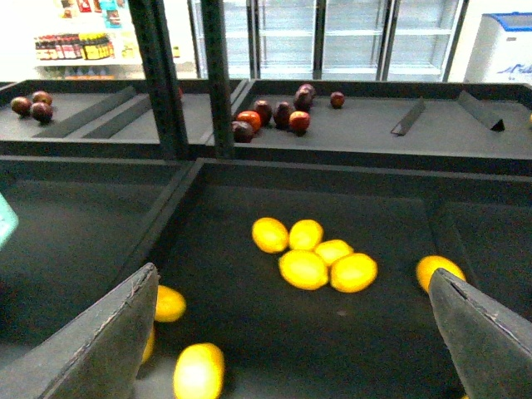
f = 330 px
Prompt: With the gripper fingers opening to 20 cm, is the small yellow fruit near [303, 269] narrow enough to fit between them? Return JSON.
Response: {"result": true}

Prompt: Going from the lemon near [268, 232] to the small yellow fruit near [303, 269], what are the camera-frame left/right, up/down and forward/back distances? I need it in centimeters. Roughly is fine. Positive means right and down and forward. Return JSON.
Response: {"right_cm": 6, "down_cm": 6, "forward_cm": -9}

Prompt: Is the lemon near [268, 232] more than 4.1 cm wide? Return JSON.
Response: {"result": true}

